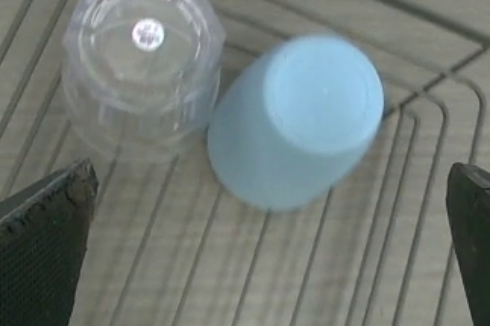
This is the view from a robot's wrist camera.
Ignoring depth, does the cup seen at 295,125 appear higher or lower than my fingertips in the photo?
higher
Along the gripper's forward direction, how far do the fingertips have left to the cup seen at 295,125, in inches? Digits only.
2.6
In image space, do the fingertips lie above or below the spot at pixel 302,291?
above
